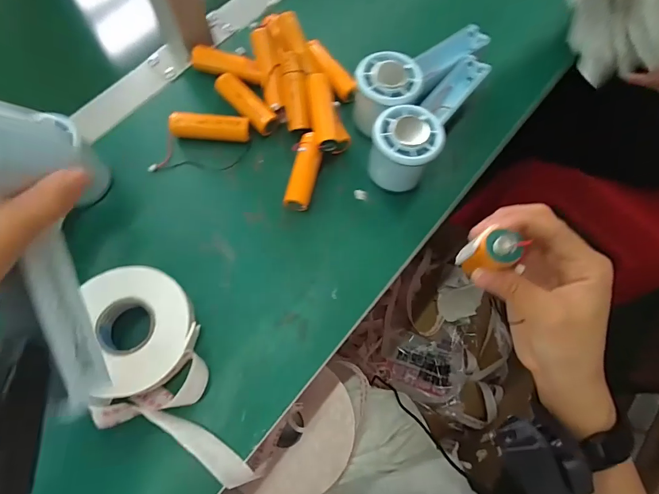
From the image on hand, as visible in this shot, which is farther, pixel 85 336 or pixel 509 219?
pixel 509 219

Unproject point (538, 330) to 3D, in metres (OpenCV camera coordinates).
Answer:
(0.127, 0.050, 0.230)

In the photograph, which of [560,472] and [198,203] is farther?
[198,203]

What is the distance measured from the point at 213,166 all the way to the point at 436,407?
0.652 m

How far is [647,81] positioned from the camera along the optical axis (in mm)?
506

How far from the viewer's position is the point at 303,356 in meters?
0.308

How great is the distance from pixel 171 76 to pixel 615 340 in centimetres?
127.9

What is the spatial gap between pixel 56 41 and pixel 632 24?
68.4 cm

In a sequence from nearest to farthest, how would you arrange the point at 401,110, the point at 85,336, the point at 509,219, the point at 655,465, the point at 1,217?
1. the point at 1,217
2. the point at 85,336
3. the point at 509,219
4. the point at 401,110
5. the point at 655,465

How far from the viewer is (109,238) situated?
1.066 ft

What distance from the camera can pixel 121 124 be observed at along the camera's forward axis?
1.199 ft

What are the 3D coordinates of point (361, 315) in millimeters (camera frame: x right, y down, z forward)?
(27, 58, 321)

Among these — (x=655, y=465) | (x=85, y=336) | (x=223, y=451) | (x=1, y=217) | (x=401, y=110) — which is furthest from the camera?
(x=655, y=465)

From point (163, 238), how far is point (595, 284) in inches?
12.81

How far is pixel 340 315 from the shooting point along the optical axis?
1.046 feet

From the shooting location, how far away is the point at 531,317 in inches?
9.17

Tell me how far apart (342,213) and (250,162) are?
0.331 feet

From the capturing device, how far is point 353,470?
0.422m

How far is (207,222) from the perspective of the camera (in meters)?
0.344

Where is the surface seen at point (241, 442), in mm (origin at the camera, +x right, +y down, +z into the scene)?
(-66, 146, 283)

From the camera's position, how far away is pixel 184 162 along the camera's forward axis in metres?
0.362

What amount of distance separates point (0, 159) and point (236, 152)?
0.728ft

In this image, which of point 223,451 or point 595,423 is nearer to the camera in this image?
point 595,423
